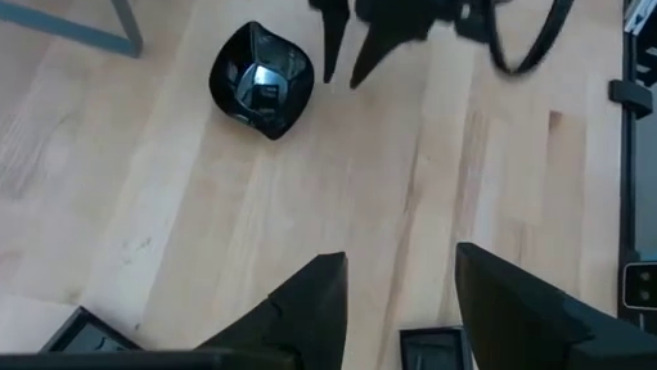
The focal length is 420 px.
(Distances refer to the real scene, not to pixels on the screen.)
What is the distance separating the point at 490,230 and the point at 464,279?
1.015ft

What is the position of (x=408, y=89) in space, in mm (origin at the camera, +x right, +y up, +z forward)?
(79, 94, 405)

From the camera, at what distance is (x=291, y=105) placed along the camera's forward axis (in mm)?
352

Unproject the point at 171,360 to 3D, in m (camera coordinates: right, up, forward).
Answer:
(-0.013, -0.015, 0.037)

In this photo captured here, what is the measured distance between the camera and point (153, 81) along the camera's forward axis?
36.8cm

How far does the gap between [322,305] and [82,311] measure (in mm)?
299

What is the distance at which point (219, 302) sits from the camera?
0.331 meters

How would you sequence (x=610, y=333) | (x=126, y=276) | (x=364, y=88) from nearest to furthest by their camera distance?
(x=610, y=333) < (x=126, y=276) < (x=364, y=88)

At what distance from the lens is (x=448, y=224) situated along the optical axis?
1.231 feet

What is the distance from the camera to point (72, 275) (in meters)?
0.322

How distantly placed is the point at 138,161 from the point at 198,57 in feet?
0.351

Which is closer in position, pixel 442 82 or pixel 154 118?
pixel 154 118

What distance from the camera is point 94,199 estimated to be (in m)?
0.337

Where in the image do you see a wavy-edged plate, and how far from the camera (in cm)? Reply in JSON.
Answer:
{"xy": [261, 75], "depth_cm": 34.8}

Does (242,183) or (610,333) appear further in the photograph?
(242,183)

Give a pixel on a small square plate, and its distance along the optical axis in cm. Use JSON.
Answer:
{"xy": [433, 368], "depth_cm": 33.6}

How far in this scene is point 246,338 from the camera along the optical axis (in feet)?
0.203

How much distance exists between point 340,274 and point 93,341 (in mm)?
291

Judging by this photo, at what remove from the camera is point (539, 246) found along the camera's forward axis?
1.258 ft
